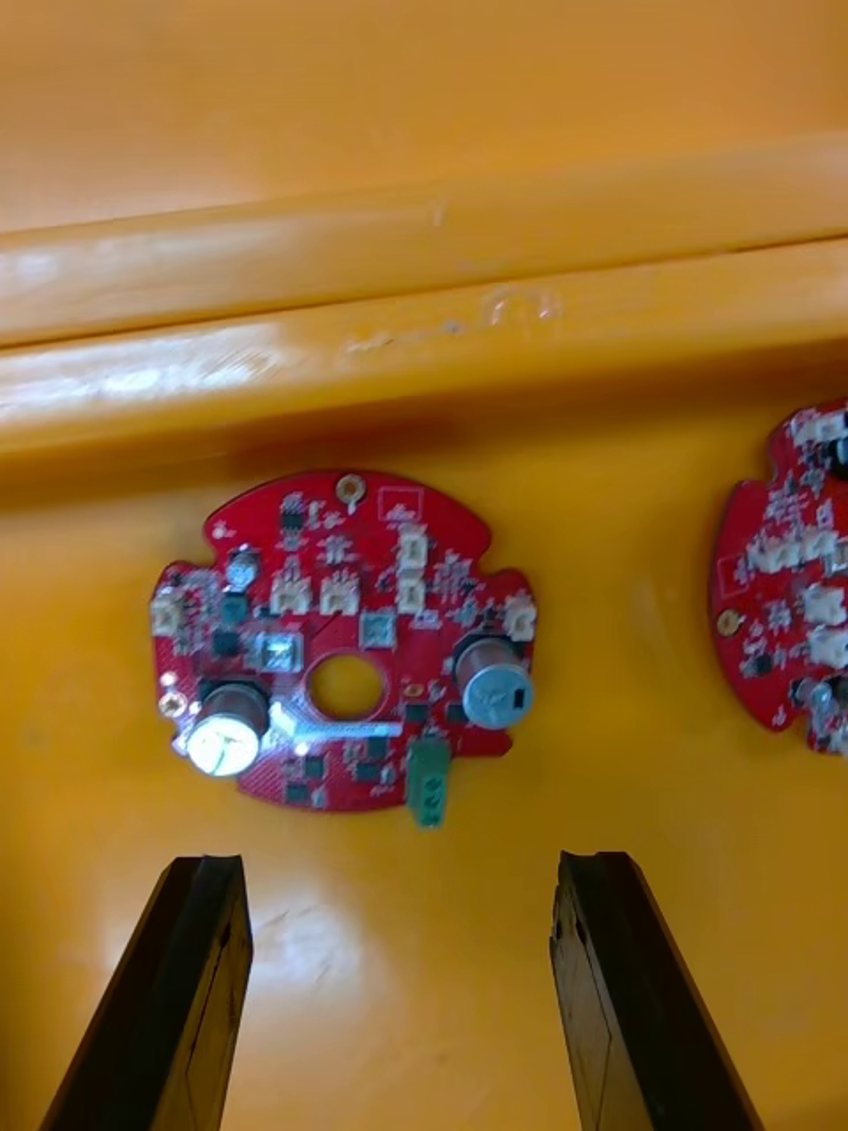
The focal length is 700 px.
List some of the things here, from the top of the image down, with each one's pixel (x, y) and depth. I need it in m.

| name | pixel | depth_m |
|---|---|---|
| red circuit board | [308, 568] | 0.162 |
| red circuit board | [778, 603] | 0.170 |

